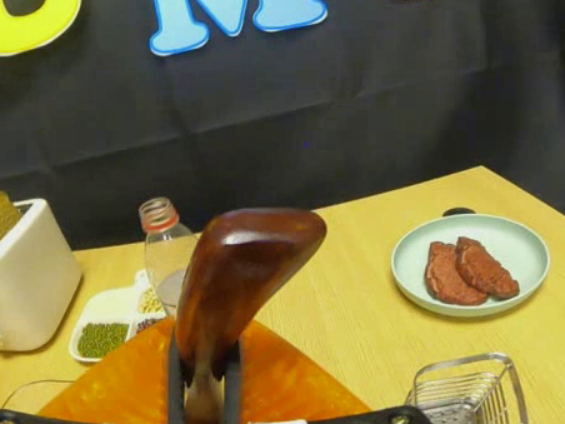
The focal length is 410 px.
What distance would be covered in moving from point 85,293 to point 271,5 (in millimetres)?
690

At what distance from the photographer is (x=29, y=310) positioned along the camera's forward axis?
0.437 m

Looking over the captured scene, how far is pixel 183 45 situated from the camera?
2.298 ft

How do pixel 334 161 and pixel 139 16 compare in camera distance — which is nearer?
pixel 139 16

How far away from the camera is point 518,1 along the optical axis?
2.202 feet

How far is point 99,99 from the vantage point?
0.714 metres

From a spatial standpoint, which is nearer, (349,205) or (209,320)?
(209,320)

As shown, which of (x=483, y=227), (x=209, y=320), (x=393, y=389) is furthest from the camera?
(x=483, y=227)

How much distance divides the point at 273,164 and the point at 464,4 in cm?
60.2

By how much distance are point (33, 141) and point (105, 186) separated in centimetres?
19.5

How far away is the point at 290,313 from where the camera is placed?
0.510 m

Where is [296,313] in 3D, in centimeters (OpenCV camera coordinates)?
(2.3, 14.7, 50.5)

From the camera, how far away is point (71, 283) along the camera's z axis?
22.53 inches

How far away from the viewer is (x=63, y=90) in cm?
69.0

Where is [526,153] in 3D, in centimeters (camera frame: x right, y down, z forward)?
(57.2, -11.9, 80.1)

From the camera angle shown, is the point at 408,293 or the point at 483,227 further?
the point at 483,227

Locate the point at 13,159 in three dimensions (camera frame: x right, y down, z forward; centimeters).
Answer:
(-57.5, -11.1, 72.3)

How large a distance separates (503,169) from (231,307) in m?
0.939

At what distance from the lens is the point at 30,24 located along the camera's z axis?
0.611 m

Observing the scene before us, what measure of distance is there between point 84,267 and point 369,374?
1.754ft

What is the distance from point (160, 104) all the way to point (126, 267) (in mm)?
363

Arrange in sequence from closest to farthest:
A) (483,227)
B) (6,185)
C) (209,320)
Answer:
(209,320), (483,227), (6,185)

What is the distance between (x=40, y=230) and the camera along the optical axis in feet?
1.663
